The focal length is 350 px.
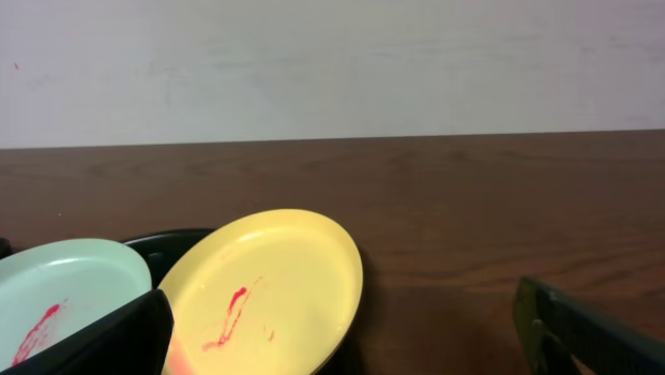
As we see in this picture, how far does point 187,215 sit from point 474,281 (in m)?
0.345

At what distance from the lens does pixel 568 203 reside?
395 mm

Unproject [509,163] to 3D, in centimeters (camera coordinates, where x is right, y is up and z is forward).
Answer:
(24.6, 3.4, 48.3)

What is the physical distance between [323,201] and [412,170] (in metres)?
0.139

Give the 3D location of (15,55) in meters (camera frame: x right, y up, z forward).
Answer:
(-0.566, 0.236, 0.612)

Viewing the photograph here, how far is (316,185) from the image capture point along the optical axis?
18.89 inches

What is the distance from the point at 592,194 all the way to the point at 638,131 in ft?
0.741

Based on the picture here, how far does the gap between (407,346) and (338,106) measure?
1.347ft

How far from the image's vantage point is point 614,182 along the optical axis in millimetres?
418

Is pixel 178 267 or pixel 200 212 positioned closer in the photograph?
pixel 178 267

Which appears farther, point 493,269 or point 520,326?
point 493,269

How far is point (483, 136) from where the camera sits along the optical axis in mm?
565

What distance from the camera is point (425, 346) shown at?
0.263m

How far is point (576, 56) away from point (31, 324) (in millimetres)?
713

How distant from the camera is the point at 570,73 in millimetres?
512

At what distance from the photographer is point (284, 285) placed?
0.970 ft

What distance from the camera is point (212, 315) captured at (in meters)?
0.285

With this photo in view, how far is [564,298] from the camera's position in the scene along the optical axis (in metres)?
0.078

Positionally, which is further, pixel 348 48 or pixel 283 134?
pixel 283 134

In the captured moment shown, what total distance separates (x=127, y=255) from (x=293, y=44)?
15.00 inches

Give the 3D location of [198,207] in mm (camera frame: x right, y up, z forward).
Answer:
(-178, -26, 461)

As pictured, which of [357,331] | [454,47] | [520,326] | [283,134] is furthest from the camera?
[283,134]

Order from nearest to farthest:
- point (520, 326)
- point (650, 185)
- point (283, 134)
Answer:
point (520, 326) → point (650, 185) → point (283, 134)
